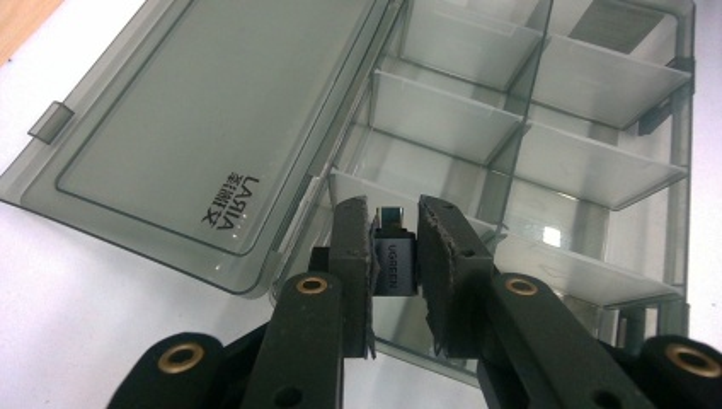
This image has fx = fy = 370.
**Would you say the small dark adapter is behind the spot at (520, 237), depth-wise, from the camera's view? (Y/N)**
N

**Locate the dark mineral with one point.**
I'd need a view that shows the dark mineral, and this one doesn't.

